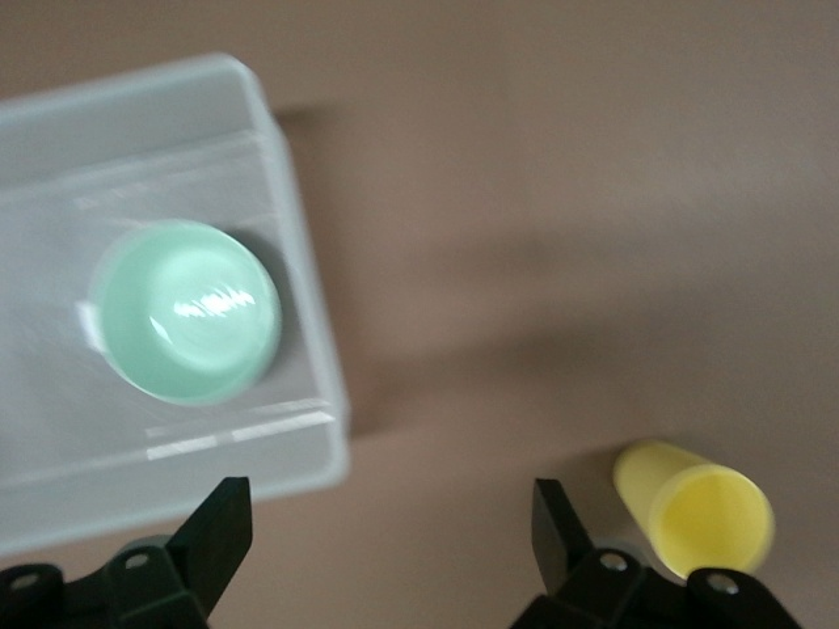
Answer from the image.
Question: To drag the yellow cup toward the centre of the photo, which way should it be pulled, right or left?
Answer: left

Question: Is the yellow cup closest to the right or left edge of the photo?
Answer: right

